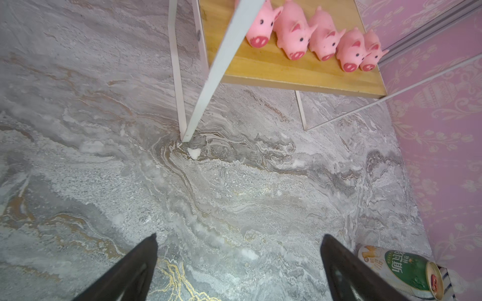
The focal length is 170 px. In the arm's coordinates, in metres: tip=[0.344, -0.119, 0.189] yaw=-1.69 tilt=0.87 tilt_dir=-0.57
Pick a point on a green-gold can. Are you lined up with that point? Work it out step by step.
Green-gold can: at (409, 272)
Going straight down, the gripper lands at: (184, 218)
Gap right in the picture ~ 0.379 m
Gap up in the picture ~ -0.094 m
Picture right, in the arm's axes = (cos(yaw), sin(yaw)) = (cos(-1.69), sin(-1.69)) = (-0.119, -0.993)
Picture up, in the arm's axes = (-sin(yaw), cos(yaw)) = (0.993, -0.119)
Move = gap right * picture right + gap up * picture up = 0.379 * (-0.119, -0.993) + (-0.094) * (0.993, -0.119) = (-0.138, -0.365) m
Target = tip + move = (0.344, -0.119) + (-0.138, -0.365) = (0.206, -0.484) m
Length of the move = sqrt((-0.138)**2 + (-0.365)**2) = 0.390 m
Lined up (within 0.02 m)? 0.390 >= 0.02, so no
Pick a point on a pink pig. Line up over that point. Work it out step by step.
Pink pig: at (293, 31)
Going straight down, the gripper lands at: (184, 218)
Gap right in the picture ~ 0.051 m
Gap up in the picture ~ 0.160 m
Picture right, in the arm's axes = (cos(yaw), sin(yaw)) = (cos(-1.69), sin(-1.69)) = (-0.119, -0.993)
Picture up, in the arm's axes = (-sin(yaw), cos(yaw)) = (0.993, -0.119)
Move = gap right * picture right + gap up * picture up = 0.051 * (-0.119, -0.993) + 0.160 * (0.993, -0.119) = (0.153, -0.070) m
Target = tip + move = (0.344, -0.119) + (0.153, -0.070) = (0.497, -0.189) m
Length of the move = sqrt(0.153**2 + (-0.070)**2) = 0.168 m
Lined up before moving (within 0.02 m)? 0.168 >= 0.02, so no
